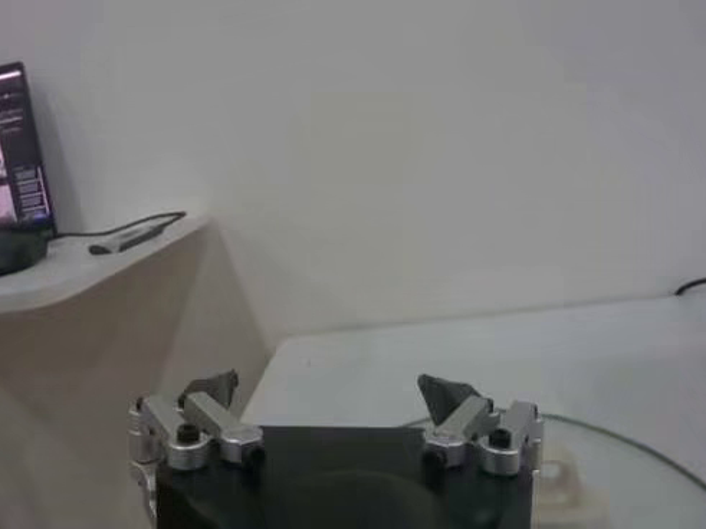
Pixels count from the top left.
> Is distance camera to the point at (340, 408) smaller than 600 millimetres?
yes
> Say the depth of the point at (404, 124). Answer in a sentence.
The distance between the camera and the point at (404, 124) comes out to 638 millimetres.
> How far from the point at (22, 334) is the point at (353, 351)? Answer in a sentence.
The straight-line distance between the point at (353, 351) and the point at (22, 334) is 578 millimetres.
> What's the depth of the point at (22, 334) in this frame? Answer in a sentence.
Looking through the camera, the point at (22, 334) is about 759 millimetres away.
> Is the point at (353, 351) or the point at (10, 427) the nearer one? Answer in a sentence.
In this photo, of the point at (353, 351) and the point at (10, 427), the one closer to the camera is the point at (353, 351).
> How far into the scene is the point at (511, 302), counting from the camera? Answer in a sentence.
The depth of the point at (511, 302) is 683 millimetres.
